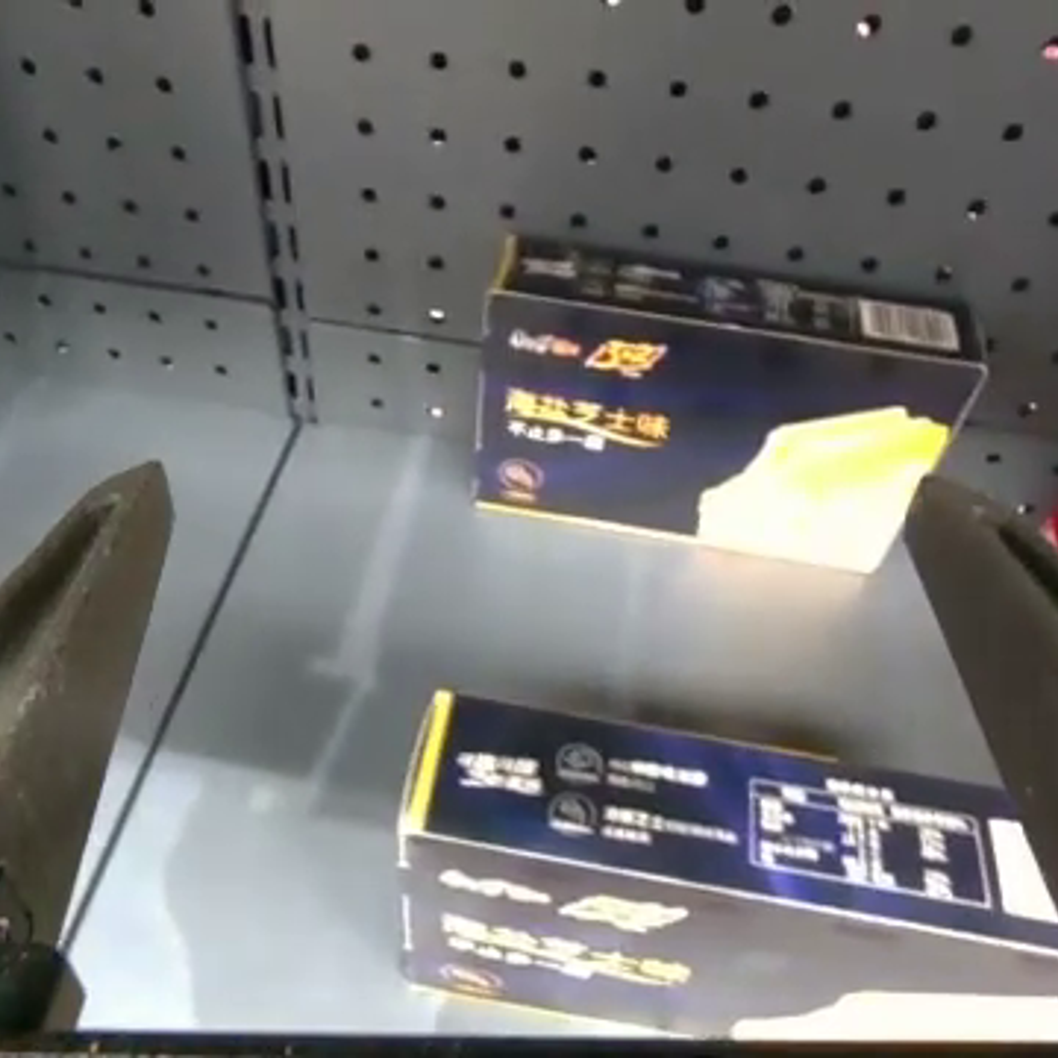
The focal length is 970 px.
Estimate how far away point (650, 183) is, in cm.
31.0
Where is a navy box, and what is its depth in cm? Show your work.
Pixel: (727, 407)
Edges: (484, 371), (945, 443)
Apparent size = sqrt((945 - 484)**2 + (443 - 371)**2) = 467 px
Actual size ~ 15.6 cm
Distance from the camera = focal length * actual size / apparent size = 970 * 15.6 / 467 = 32.4 cm
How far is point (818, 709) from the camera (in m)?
0.34
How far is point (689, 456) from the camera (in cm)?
34.4
